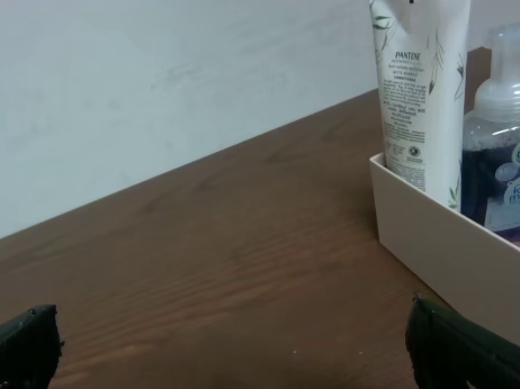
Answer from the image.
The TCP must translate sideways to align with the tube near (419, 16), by 0.115 m right.
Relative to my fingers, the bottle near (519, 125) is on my right.
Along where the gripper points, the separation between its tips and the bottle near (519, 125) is 0.170 m.
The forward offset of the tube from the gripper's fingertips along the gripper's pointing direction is 0.168 m.
